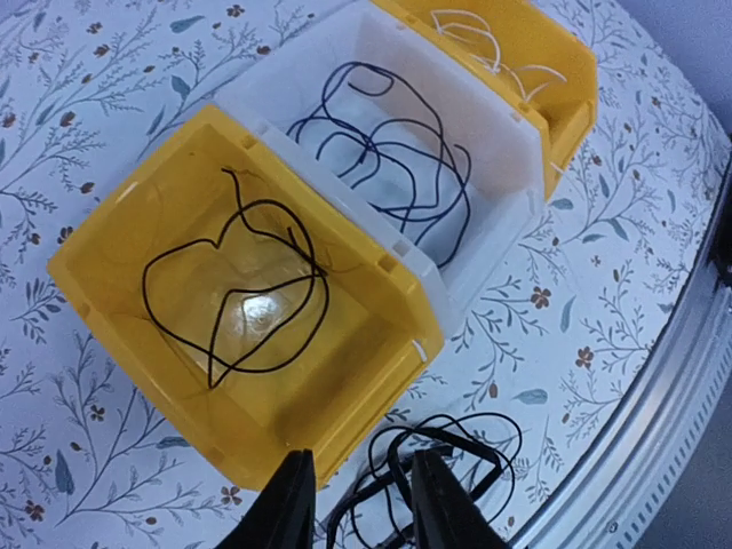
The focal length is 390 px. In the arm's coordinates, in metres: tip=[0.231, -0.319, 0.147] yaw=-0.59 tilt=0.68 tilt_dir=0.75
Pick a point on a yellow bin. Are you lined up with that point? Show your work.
Yellow bin: pixel (321, 403)
Spot straight below the gripper: (327, 409)
Error right in the image ≈ -0.001 m
Error up in the image ≈ 0.000 m
Image right, in the arm's axes = (cos(yaw), sin(yaw)) = (cos(-0.59), sin(-0.59)) = (0.831, -0.556)
Image up, in the arm's axes = (-sin(yaw), cos(yaw)) = (0.556, 0.831)
Move = error right × image right + error up × image up = -0.001 × (0.831, -0.556) + 0.000 × (0.556, 0.831) = (-0.001, 0.001) m
Target = tip + move = (0.231, -0.319) + (-0.001, 0.001) = (0.230, -0.318) m
Length of the move = √((-0.001)² + 0.001²) = 0.001 m
Lined up (within 0.02 m)? 0.001 < 0.02, so yes
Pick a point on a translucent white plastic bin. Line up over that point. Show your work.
Translucent white plastic bin: pixel (280, 88)
Spot straight below the gripper: (327, 409)
Error right in the image ≈ -0.033 m
Error up in the image ≈ 0.177 m
Image right, in the arm's axes = (cos(yaw), sin(yaw)) = (cos(-0.59), sin(-0.59)) = (0.831, -0.556)
Image up, in the arm's axes = (-sin(yaw), cos(yaw)) = (0.556, 0.831)
Move = error right × image right + error up × image up = -0.033 × (0.831, -0.556) + 0.177 × (0.556, 0.831) = (0.071, 0.165) m
Target = tip + move = (0.231, -0.319) + (0.071, 0.165) = (0.302, -0.154) m
Length of the move = √(0.071² + 0.165²) = 0.180 m
Already lined up (within 0.02 m)? 0.180 ≥ 0.02, so no
